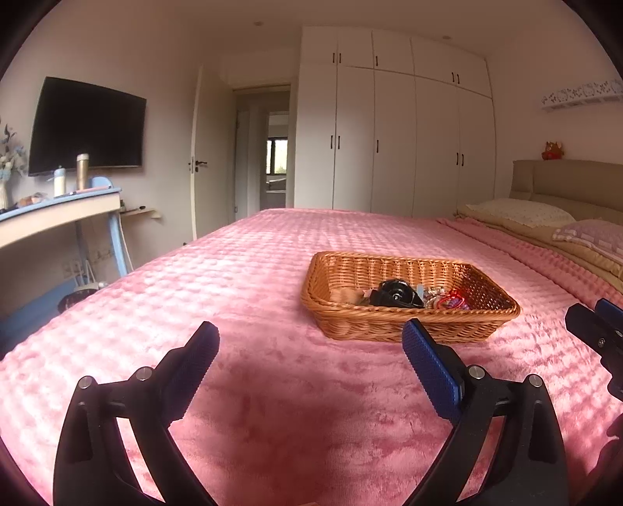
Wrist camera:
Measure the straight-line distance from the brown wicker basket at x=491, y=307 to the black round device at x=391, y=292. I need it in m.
approx. 0.164 metres
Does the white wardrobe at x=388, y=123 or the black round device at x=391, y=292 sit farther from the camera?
the white wardrobe
